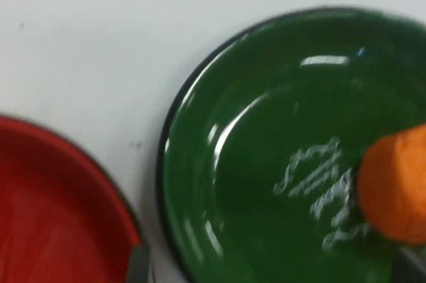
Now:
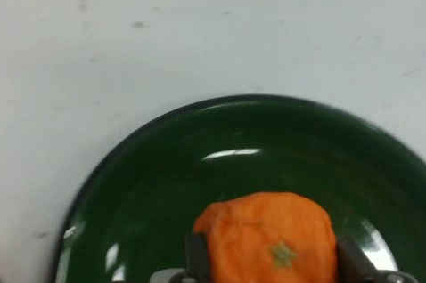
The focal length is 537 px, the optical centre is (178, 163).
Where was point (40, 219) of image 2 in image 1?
[136, 131]
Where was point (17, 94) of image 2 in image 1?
[103, 23]
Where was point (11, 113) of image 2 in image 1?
[100, 40]
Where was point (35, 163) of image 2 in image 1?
[126, 83]
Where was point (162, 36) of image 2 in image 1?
out of view
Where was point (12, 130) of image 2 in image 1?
[102, 55]
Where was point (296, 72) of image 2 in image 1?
out of view
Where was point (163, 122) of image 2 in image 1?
[246, 36]
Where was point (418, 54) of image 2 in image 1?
out of view
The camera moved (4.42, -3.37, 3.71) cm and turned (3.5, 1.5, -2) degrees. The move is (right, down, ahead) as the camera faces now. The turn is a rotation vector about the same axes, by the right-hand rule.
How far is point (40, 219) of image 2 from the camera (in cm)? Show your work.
Same point in image 1: (136, 131)
Lens distortion: small
With the camera's turn undone = (136, 131) rotated by (-3.5, -1.5, 2) degrees = (122, 162)
Shift in x = 122 − 40 = 82 px
Pixels from centre = 122 − 178 = -56 px
Depth = (focal length × move right − pixels from centre × move ahead) ÷ shift = (537 × 4.42 − (-56) × 3.71) ÷ 82 = (2373.54 − (-207.76)) ÷ 82 = 2581.3 ÷ 82 = 31.5 cm
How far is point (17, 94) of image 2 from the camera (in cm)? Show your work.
Same point in image 1: (103, 23)
Lens distortion: small
With the camera's turn undone = (103, 23) rotated by (-3.5, -1.5, 2) degrees = (94, 54)
Shift in x = 94 − 17 = 77 px
Pixels from centre = 94 − 178 = -84 px
Depth = (focal length × move right − pixels from centre × move ahead) ÷ shift = (537 × 4.42 − (-84) × 3.71) ÷ 77 = (2373.54 − (-311.64)) ÷ 77 = 2685.18 ÷ 77 = 34.9 cm
